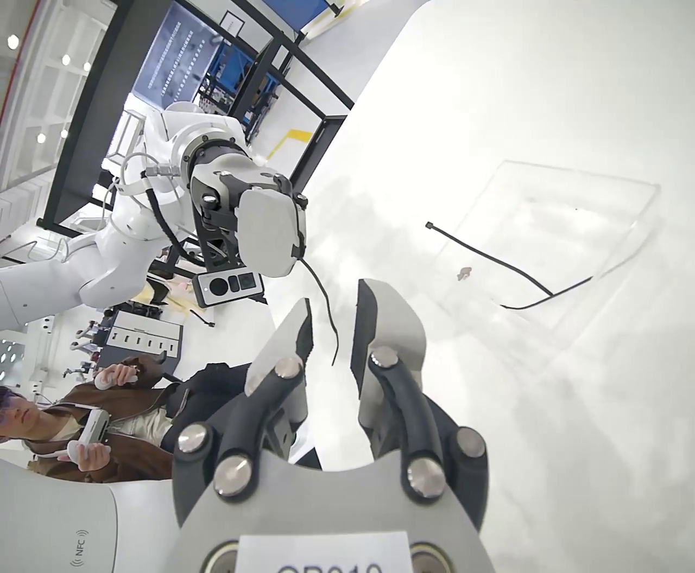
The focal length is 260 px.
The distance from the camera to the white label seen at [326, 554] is 4.4 cm.
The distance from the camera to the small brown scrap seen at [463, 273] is 23.2 cm.
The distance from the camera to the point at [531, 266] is 19.4 cm.
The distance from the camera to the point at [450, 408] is 20.0 cm.
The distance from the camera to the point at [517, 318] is 18.9 cm.
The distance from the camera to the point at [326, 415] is 27.9 cm.
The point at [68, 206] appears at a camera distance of 65.7 cm.
